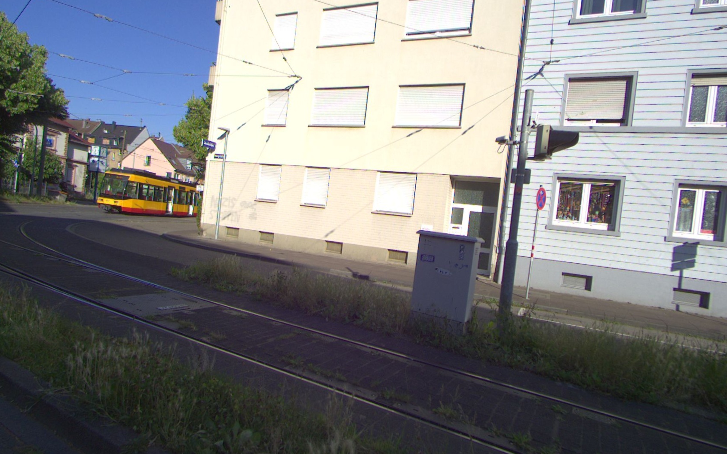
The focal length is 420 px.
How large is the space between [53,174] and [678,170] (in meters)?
55.8

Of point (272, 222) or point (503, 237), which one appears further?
point (272, 222)

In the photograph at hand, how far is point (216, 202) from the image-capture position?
60.3 ft

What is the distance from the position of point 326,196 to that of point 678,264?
11.2 m

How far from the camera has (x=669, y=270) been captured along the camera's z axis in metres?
12.0

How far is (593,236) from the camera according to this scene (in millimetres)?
12685

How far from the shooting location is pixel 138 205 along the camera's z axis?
104 ft

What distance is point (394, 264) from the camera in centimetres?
1512

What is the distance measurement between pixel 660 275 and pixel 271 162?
13.6 m

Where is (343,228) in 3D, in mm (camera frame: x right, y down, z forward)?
(-764, 48, 15875)

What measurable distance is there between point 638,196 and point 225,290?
11.5 meters

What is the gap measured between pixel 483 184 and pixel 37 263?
1256cm

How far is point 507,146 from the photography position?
236 inches

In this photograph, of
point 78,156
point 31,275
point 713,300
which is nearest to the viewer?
point 31,275

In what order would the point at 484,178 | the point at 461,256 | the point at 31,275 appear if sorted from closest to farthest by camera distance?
1. the point at 461,256
2. the point at 31,275
3. the point at 484,178

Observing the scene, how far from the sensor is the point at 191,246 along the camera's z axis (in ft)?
52.0

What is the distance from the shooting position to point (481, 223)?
1464 cm

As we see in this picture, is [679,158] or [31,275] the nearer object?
[31,275]

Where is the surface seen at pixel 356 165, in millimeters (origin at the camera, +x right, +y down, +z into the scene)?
(-291, -2189, 15774)

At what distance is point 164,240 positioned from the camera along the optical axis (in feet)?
53.1

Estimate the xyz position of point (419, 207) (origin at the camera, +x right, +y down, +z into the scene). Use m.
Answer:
(1.94, -0.65, 14.83)

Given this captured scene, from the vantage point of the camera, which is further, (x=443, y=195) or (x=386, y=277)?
(x=443, y=195)

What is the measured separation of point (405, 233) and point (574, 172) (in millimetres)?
5518
